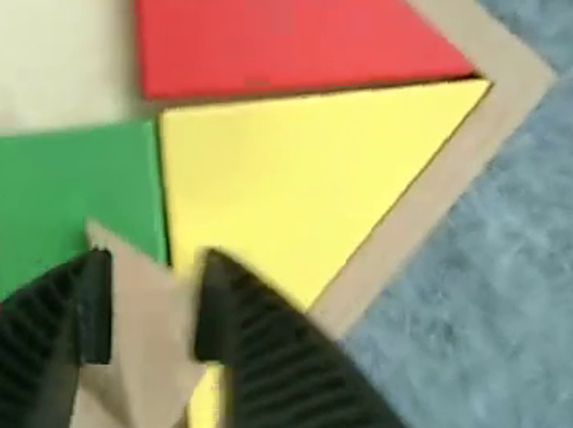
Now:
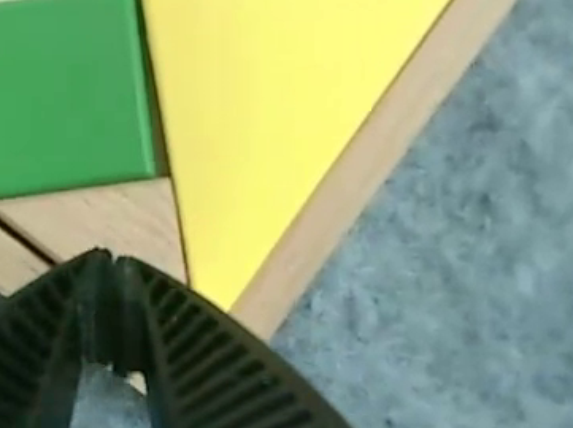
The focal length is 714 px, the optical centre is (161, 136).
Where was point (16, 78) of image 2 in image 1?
[46, 201]
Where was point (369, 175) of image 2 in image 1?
[351, 305]
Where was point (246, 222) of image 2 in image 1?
hidden
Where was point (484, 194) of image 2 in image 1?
[448, 324]
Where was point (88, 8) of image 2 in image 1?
[114, 144]
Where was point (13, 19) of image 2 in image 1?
[47, 150]
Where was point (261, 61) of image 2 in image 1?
[263, 199]
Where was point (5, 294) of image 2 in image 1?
hidden
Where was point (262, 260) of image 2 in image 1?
hidden
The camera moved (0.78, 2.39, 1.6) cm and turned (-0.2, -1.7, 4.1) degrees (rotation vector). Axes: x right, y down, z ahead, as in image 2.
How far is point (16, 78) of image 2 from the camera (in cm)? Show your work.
In image 1: (46, 201)
Lens distortion: small
With the camera's turn undone = (46, 201) rotated by (0.2, 1.7, -4.1) degrees = (72, 205)
Parallax in y = 205 - 78 = 127 px
Pixels from centre = 205 - 136 = 69 px
Depth = (focal length * move down - pixels from centre * move ahead) / parallax = (714 * 2.39 - 69 * 1.6) / 127 = (1706.46 - 110.4) / 127 = 1596.06 / 127 = 12.6 cm
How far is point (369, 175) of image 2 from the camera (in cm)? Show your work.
In image 1: (351, 305)
Lens distortion: small
With the camera's turn undone = (351, 305) rotated by (0.2, 1.7, -4.1) degrees = (385, 289)
Parallax in y = 289 - 175 = 114 px
Pixels from centre = 289 - 136 = 153 px
Depth = (focal length * move down - pixels from centre * move ahead) / parallax = (714 * 2.39 - 153 * 1.6) / 114 = (1706.46 - 244.8) / 114 = 1461.66 / 114 = 12.8 cm
